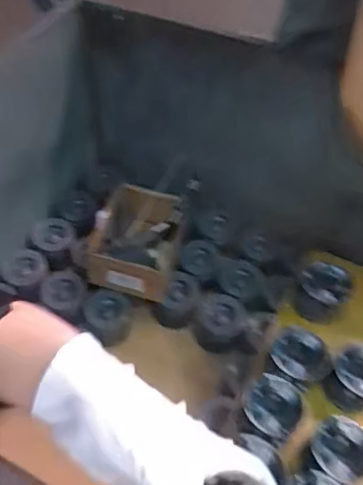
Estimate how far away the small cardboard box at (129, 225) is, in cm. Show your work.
Opposite edges: (148, 188), (117, 291)
Physical span ≈ 21.4 cm
Span in the image = √((148 − 117)² + (291 − 188)²) = 108 px
Focal length ≈ 500 px
Depth = focal length × physical span ÷ span in the image = 500 × 21.4 ÷ 108 = 99.1 cm
